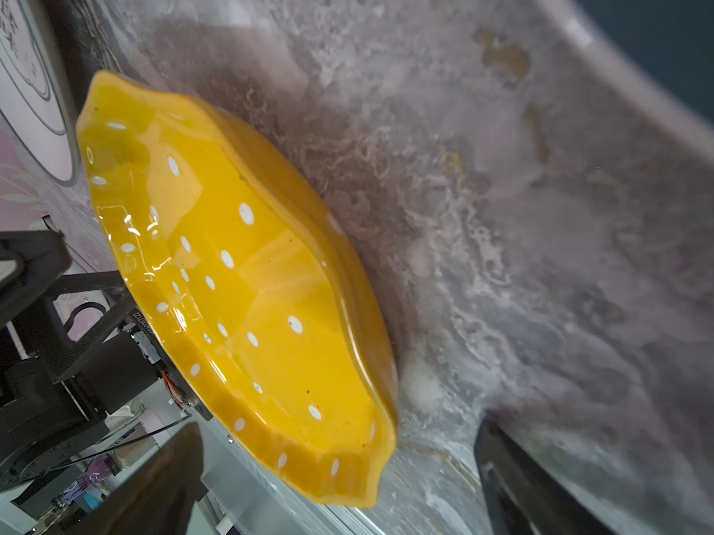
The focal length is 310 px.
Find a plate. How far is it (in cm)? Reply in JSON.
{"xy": [239, 263], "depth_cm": 12.9}
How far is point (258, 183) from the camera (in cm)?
7.4
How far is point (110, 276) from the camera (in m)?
0.206
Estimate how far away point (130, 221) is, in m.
0.173
